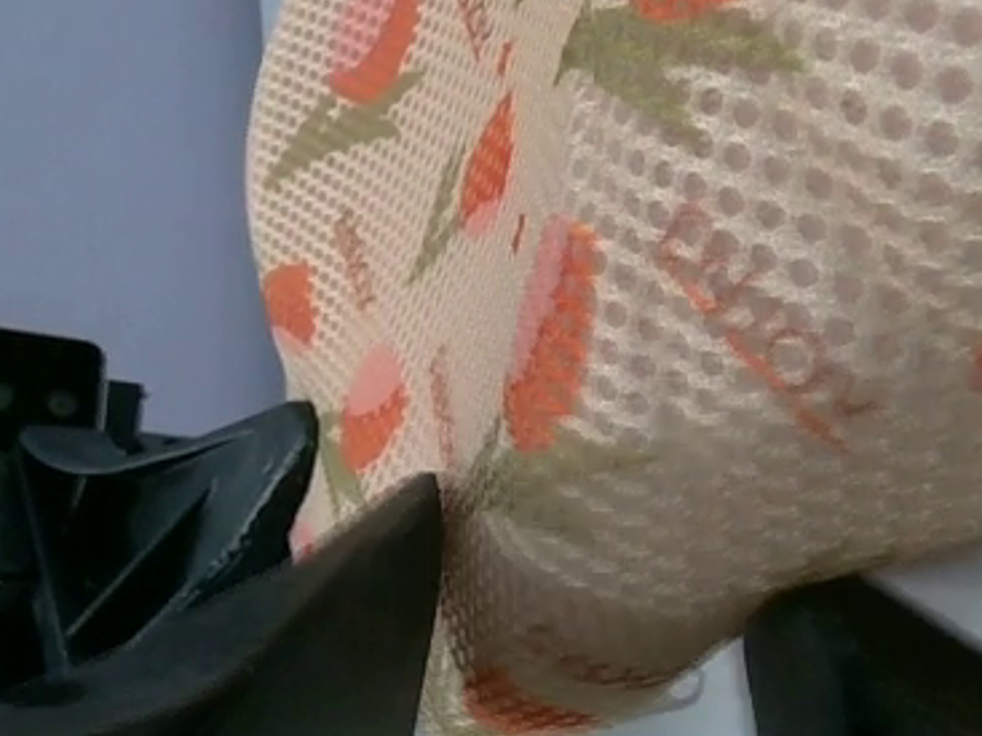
> how far is the bag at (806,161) off the gripper centerline, left or right in inches? Just the number. Positive means left.
-0.7
